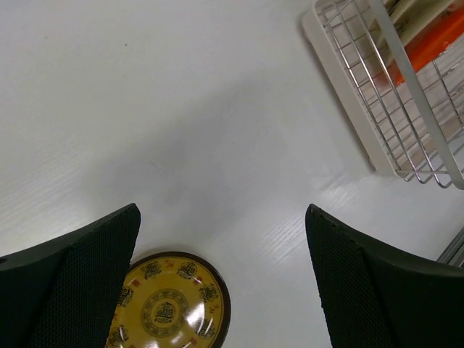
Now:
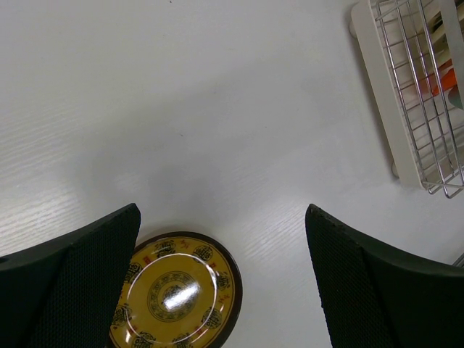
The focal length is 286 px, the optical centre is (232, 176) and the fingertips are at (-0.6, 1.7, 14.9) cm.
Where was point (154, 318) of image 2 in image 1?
[149, 335]
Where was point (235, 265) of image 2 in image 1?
[220, 276]
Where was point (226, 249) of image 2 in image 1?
[209, 263]
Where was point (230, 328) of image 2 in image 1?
[223, 337]
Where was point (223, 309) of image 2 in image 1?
[214, 318]
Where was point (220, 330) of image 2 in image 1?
[214, 339]
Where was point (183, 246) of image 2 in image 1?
[168, 265]
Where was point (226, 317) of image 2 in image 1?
[218, 326]
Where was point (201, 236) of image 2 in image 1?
[185, 254]
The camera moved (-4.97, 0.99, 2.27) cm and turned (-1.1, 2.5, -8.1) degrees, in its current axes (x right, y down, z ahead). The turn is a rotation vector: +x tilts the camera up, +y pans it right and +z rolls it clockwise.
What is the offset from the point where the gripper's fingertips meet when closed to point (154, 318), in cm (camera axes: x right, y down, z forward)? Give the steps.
Match in image 1: (149, 335)
Lens distortion: small
With the camera's turn undone = (149, 335) rotated by (1.1, -2.5, 8.1) degrees = (115, 316)
Disparity in x = 115 - 154 = -39 px
Pixels from centre = 115 - 232 = -117 px
Depth = (focal length * move right - pixels from centre * move ahead) / disparity = (286 * (-4.97) - (-117) * 2.27) / (-39) = (-1421.42 - (-265.59)) / (-39) = -1155.83 / (-39) = 29.6 cm
Right of the camera: about -8.1 cm
Down from the camera: about 14.9 cm
From the fingertips = (right, down, depth) - fingertips = (-8.1, 14.9, 29.6) - (-0.6, 1.7, 14.9) = (-7.5, 13.2, 14.7) cm
Between the fingers? no
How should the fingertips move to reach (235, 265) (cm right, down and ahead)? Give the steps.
Match in image 1: (220, 276)
Lens distortion: small
With the camera's turn undone = (220, 276) rotated by (1.1, -2.5, 8.1) degrees = (194, 267)
Disparity in x = 194 - 235 = -41 px
Pixels from centre = 194 - 232 = -38 px
Depth = (focal length * move right - pixels from centre * move ahead) / disparity = (286 * (-4.97) - (-38) * 2.27) / (-41) = (-1421.42 - (-86.26)) / (-41) = -1335.16 / (-41) = 32.6 cm
Right of the camera = (x - centre x) * depth / focal length = (235 - 232) * 32.6 / 286 = 0.3 cm
Down from the camera = (y - centre y) * depth / focal length = (265 - 176) * 32.6 / 286 = 10.1 cm
From the fingertips = (right, down, depth) - fingertips = (0.3, 10.1, 32.6) - (-0.6, 1.7, 14.9) = (0.9, 8.4, 17.7) cm
Between the fingers? no
